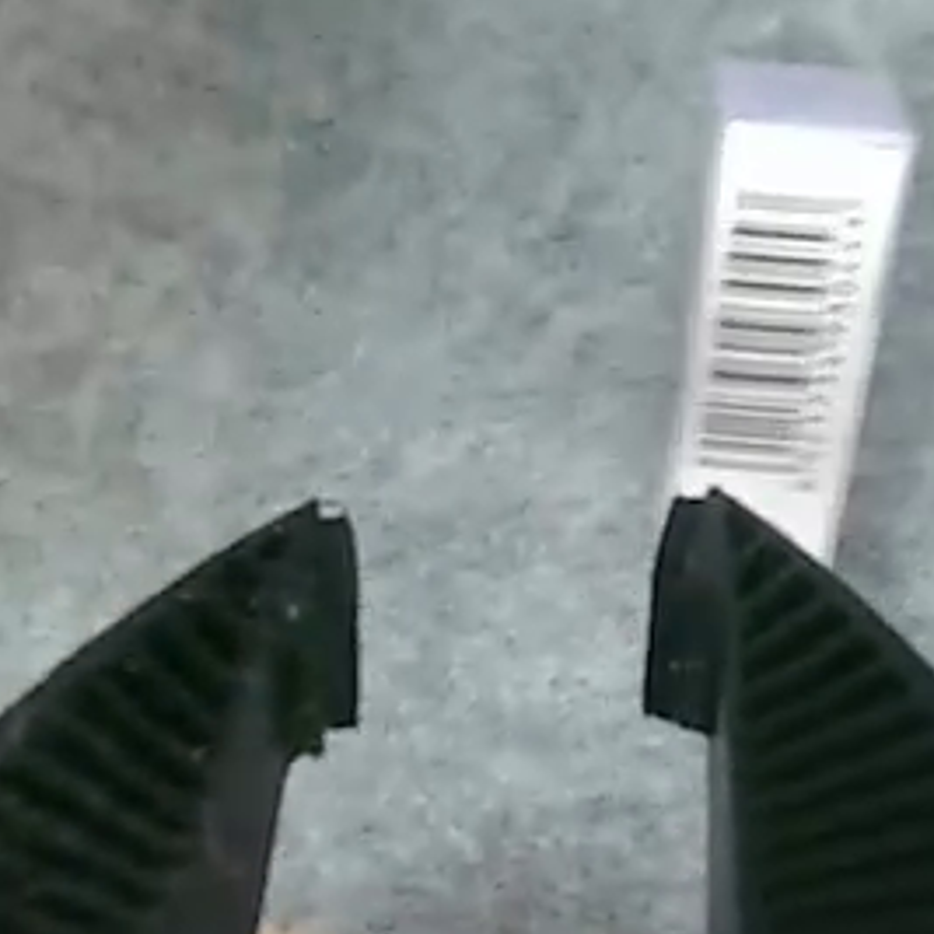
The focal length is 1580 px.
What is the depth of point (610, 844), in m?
0.191
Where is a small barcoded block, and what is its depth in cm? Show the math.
Position in the image: (795, 285)
Opposite edges: (694, 296), (875, 318)
Apparent span = sqrt((875 - 694)^2 + (318 - 296)^2) = 182 px
Actual span ≈ 1.6 cm
Distance from the camera = focal length * actual span / apparent span = 1580 * 1.6 / 182 = 13.9 cm
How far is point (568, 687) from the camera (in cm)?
17.9
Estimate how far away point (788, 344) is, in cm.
14.0
